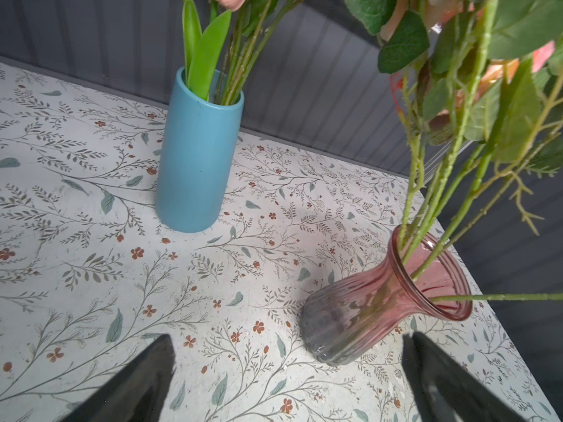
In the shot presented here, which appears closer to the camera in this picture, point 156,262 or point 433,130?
point 433,130

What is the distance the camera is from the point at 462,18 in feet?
0.432

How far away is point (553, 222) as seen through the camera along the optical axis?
55.9 centimetres

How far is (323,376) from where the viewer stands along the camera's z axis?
13.44 inches

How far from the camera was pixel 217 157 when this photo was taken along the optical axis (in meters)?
0.287

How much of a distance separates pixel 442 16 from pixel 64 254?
17.10 inches

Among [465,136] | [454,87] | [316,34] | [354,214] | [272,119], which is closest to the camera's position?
[454,87]

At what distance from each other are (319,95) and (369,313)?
0.516 meters

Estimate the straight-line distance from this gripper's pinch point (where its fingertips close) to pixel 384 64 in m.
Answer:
0.181

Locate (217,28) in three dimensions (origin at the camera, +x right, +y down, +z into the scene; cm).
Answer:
(-5.0, -13.4, 18.9)

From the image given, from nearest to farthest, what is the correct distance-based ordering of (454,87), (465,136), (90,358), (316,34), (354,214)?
(454,87), (465,136), (90,358), (316,34), (354,214)

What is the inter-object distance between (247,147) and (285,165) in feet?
0.328

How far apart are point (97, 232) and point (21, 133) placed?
19.8 centimetres

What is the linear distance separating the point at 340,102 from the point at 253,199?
359mm

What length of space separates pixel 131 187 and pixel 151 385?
379 millimetres

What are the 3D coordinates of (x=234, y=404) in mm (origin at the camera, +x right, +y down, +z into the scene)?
(-56, 217, 285)

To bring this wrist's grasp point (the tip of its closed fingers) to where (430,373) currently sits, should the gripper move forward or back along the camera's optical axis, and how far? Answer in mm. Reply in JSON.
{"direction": "back", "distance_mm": 18}

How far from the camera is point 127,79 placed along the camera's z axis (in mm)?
521

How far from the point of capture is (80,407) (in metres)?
0.063

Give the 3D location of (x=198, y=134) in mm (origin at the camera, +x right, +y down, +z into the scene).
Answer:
(-88, -76, 257)

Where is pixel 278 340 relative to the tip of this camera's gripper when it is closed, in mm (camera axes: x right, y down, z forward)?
(-6, 126, 253)

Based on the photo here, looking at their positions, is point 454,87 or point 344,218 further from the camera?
point 344,218

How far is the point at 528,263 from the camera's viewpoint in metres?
0.591

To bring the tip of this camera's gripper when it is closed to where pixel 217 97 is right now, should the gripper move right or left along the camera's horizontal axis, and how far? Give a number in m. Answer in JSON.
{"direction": "left", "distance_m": 0.073}

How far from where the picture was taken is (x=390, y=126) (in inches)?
28.02

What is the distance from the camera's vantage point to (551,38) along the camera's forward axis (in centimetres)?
10.9

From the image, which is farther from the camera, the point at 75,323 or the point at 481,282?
the point at 481,282
